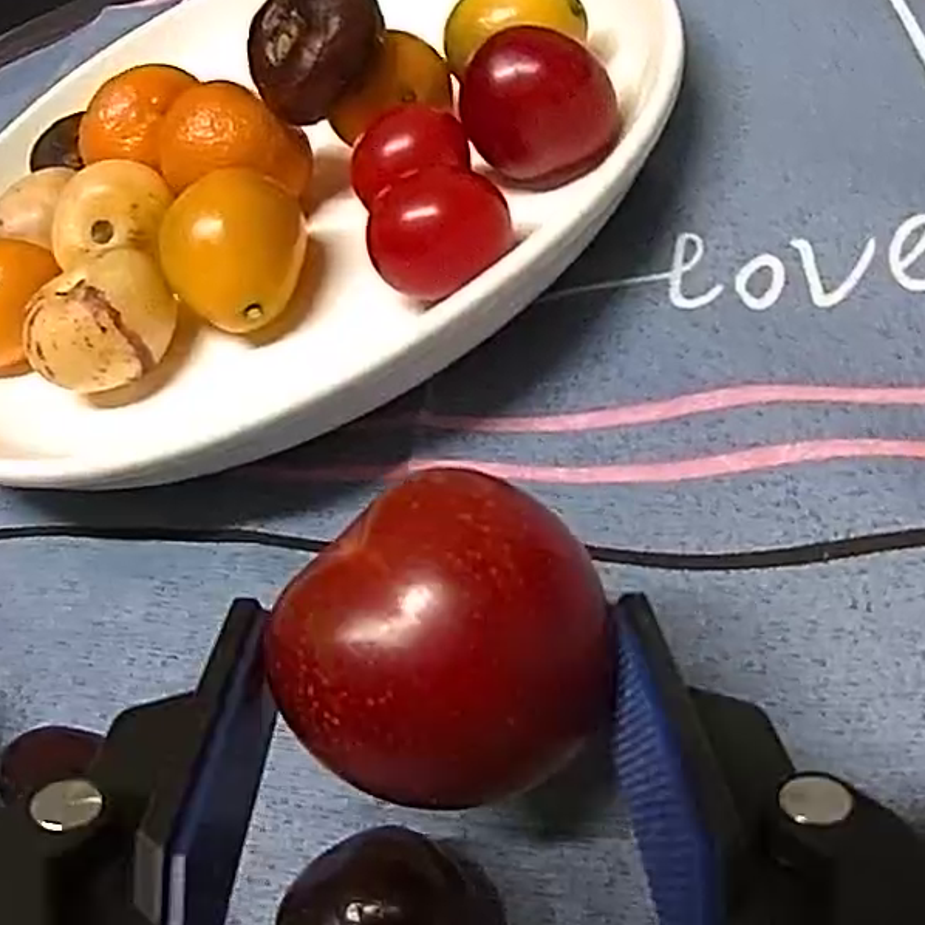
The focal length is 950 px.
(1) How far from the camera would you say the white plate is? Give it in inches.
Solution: 6.9
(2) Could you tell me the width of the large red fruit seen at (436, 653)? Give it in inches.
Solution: 1.6
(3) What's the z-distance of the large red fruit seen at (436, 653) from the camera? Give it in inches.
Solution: 4.1
